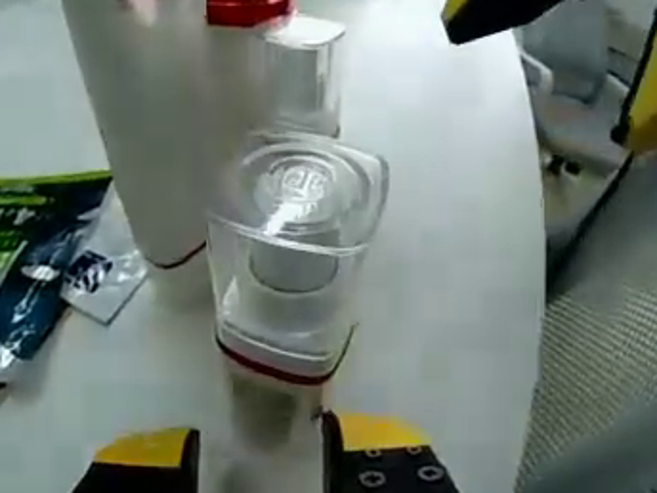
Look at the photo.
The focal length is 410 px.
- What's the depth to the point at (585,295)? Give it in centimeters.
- ~20.2 centimeters
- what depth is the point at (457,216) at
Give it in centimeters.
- ~25.3 centimeters
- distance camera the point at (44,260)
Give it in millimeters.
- ~179 millimeters
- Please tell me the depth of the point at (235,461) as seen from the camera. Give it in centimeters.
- ~13.8 centimeters
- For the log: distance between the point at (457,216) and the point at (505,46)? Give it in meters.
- ~0.494 meters
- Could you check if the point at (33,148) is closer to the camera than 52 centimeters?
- yep
